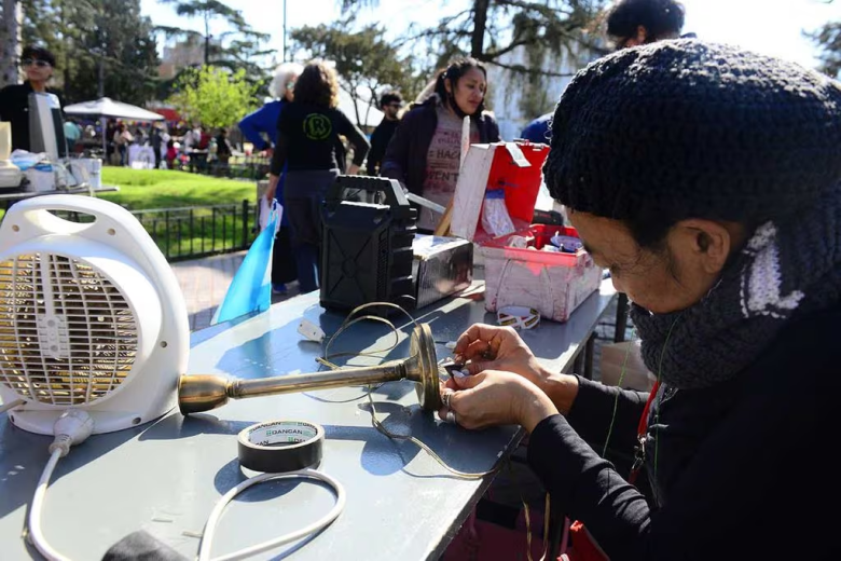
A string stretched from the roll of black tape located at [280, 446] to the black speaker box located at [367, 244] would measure 0.75 meters.
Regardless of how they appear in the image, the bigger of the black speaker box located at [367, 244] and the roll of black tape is the black speaker box.
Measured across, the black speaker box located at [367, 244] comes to 0.20 meters.
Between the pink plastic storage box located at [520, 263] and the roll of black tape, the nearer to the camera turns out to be the roll of black tape.
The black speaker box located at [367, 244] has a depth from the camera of 2.01 meters.
